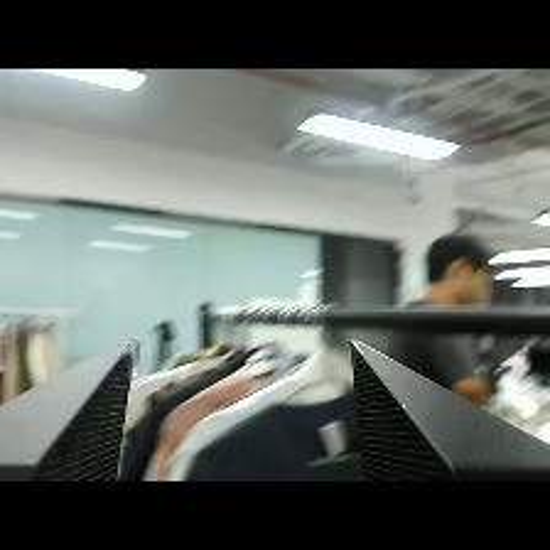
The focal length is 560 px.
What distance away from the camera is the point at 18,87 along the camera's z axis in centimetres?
301.0

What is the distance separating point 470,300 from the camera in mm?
1411

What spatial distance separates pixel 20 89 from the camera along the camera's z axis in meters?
3.012

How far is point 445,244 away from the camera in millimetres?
1474

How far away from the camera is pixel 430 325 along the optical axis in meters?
0.563

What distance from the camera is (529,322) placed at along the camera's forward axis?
0.477m

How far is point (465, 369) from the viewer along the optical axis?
124.4 cm

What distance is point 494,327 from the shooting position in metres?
0.505

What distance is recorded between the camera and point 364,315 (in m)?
0.637
